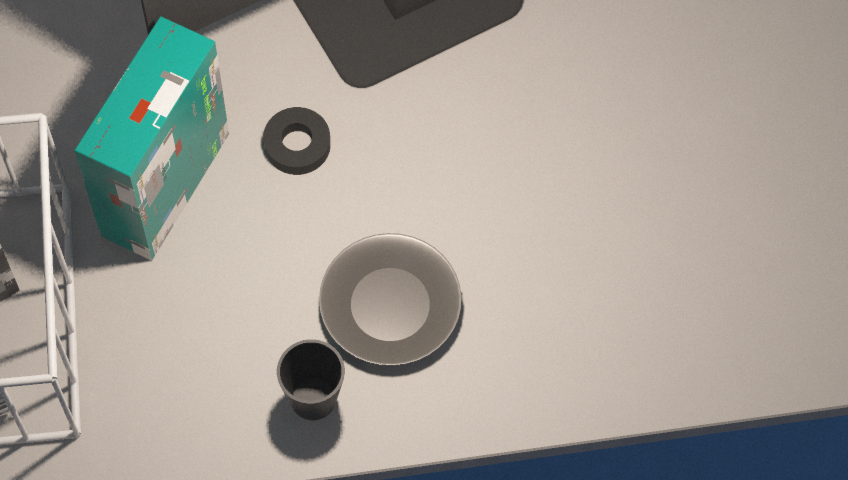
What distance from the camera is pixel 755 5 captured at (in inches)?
87.11

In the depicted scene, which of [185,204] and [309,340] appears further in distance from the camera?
[185,204]

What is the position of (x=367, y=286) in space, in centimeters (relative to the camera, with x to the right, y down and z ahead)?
(-5.7, 4.7, 206.7)

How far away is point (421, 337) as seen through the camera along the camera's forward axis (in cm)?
204.0

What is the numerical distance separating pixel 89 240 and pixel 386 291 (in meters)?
0.309

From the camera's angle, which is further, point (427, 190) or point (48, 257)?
point (427, 190)

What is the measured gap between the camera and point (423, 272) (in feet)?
6.790

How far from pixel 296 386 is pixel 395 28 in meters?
0.415

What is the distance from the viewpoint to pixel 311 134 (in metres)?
2.124

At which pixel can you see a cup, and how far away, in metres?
[311, 377], 2.024 metres

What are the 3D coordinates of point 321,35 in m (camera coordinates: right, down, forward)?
(-0.109, -0.218, 2.176)

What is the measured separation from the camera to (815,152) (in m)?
2.142

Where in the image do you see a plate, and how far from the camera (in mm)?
(390,299), 2061 mm

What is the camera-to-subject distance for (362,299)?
2.061m

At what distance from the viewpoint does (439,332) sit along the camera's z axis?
6.678 feet

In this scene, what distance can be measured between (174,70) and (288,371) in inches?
12.22

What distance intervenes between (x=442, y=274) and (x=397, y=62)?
0.250 meters

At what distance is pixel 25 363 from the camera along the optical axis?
2031mm
